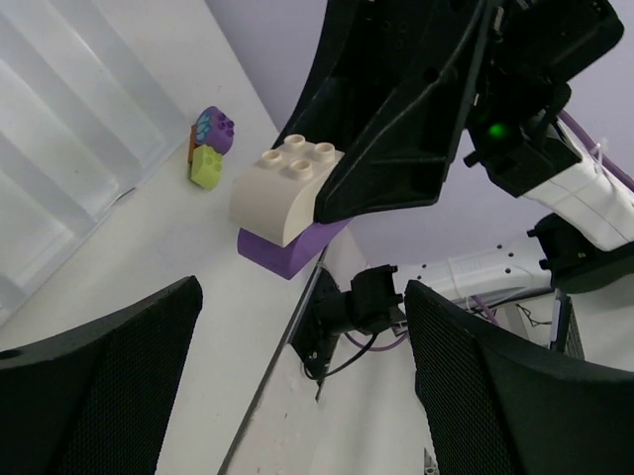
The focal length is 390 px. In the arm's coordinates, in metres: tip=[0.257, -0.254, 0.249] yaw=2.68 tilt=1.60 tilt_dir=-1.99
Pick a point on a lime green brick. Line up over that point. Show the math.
Lime green brick: at (208, 160)
Spot straight below the gripper: (1, 401)
Gap right in the picture ≈ 0.063 m
Gap up in the picture ≈ 0.306 m
Picture right, in the arm's axes = (cos(yaw), sin(yaw)) = (cos(2.68), sin(2.68)) = (-0.895, 0.445)
Picture up, in the arm's axes = (-sin(yaw), cos(yaw)) = (-0.445, -0.895)
Move = gap right · picture right + gap up · picture up = 0.063 · (-0.895, 0.445) + 0.306 · (-0.445, -0.895) = (-0.193, -0.246) m
New position = tip + move = (0.257, -0.254) + (-0.193, -0.246) = (0.064, -0.500) m
Distance to move = √((-0.193)² + (-0.246)²) = 0.313 m
Lined up to begin with (within 0.02 m)? 0.313 ≥ 0.02, so no
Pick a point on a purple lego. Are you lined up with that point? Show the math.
Purple lego: at (214, 128)
Spot straight below the gripper: (1, 401)
Gap right in the picture ≈ 0.047 m
Gap up in the picture ≈ 0.344 m
Picture right, in the arm's axes = (cos(yaw), sin(yaw)) = (cos(2.68), sin(2.68)) = (-0.895, 0.445)
Picture up, in the arm's axes = (-sin(yaw), cos(yaw)) = (-0.445, -0.895)
Move = gap right · picture right + gap up · picture up = 0.047 · (-0.895, 0.445) + 0.344 · (-0.445, -0.895) = (-0.195, -0.287) m
New position = tip + move = (0.257, -0.254) + (-0.195, -0.287) = (0.062, -0.541) m
Distance to move = √((-0.195)² + (-0.287)²) = 0.347 m
Lined up (within 0.02 m)? 0.347 ≥ 0.02, so no
